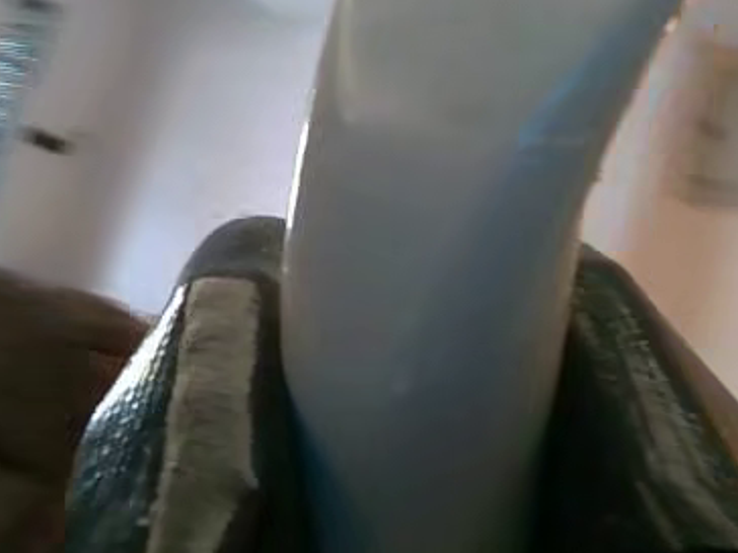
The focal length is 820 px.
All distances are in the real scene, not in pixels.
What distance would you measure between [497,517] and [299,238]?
26mm

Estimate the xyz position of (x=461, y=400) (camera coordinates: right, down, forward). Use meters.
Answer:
(0.006, 0.009, 0.061)

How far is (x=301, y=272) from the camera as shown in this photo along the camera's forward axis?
0.062 metres

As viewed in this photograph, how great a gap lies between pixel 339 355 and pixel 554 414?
17 mm

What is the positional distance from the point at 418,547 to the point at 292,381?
16mm

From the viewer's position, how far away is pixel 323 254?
0.060 m

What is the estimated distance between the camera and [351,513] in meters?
0.064

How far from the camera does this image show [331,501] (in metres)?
0.064

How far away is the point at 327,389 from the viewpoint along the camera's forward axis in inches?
2.44

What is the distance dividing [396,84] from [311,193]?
0.010m

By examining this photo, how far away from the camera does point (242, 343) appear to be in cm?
6.3

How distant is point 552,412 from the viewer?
6.5 cm

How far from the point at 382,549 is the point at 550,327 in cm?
2.2

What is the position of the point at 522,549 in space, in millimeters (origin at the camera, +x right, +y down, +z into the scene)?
(12, 22, 68)

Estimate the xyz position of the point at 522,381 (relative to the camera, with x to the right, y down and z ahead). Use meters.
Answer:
(0.011, 0.008, 0.062)

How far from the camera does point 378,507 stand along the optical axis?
0.064 m

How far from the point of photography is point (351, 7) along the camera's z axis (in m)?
0.064
